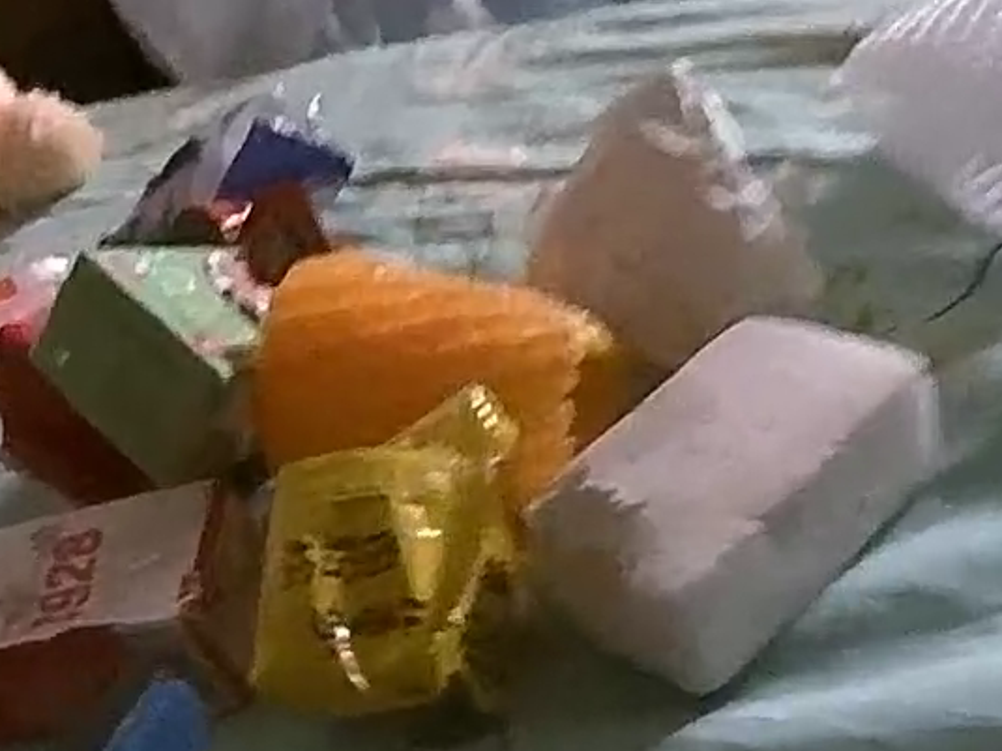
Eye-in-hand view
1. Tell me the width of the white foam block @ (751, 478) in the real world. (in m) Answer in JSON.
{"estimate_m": 0.052}
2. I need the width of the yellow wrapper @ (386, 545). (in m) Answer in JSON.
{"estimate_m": 0.047}
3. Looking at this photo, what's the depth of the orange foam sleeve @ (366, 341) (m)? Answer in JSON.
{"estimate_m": 0.243}
